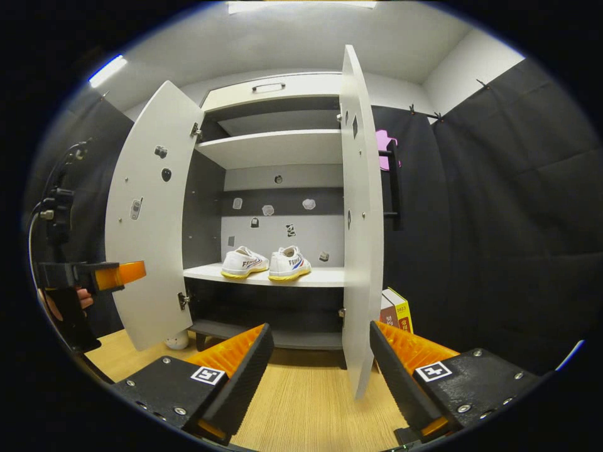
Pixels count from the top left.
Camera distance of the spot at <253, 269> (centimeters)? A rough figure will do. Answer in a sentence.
From the lens, the spot at <253, 269> is about 53 cm away.
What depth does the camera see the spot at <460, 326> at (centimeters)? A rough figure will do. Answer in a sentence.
In camera coordinates, the spot at <460, 326> has a depth of 60 cm.
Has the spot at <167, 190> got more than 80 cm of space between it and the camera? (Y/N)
N
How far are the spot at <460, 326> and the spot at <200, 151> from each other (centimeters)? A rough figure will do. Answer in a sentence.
The direct distance between the spot at <460, 326> and the spot at <200, 151> works out to 135 cm.
